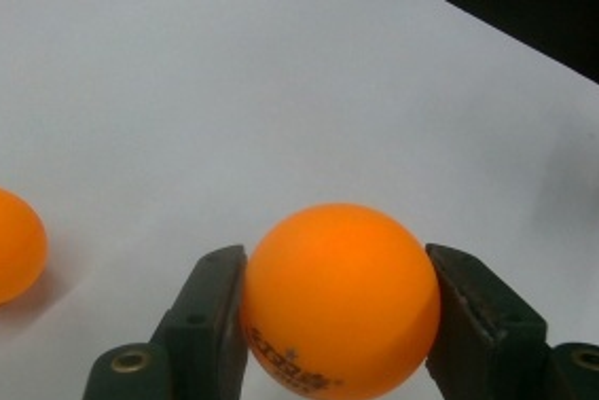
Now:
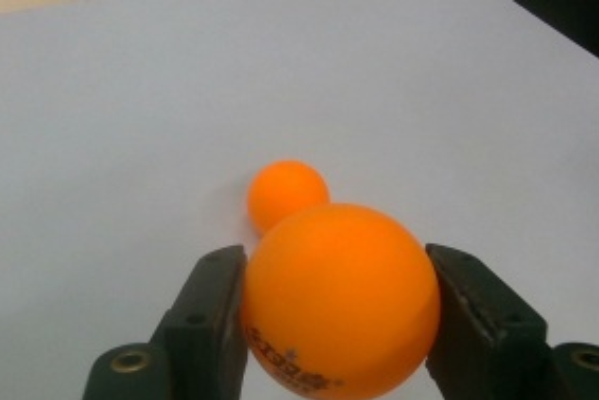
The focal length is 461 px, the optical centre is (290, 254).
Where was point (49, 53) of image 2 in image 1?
out of view
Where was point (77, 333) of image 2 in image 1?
out of view
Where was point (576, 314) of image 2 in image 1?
hidden
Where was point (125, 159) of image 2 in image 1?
out of view
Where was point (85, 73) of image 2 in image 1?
out of view
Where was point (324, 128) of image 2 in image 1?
[85, 117]
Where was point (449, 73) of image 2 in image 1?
[264, 28]
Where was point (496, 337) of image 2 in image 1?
on the gripper
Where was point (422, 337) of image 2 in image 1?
on the gripper
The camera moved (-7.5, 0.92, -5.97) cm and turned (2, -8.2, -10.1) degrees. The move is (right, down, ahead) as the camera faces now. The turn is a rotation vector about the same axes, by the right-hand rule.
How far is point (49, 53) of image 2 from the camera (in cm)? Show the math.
Match in image 1: out of view, so can't triangulate
Depth ≈ 26.5 cm
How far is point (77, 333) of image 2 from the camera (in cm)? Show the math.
Match in image 1: out of view, so can't triangulate
Depth ≈ 18.4 cm
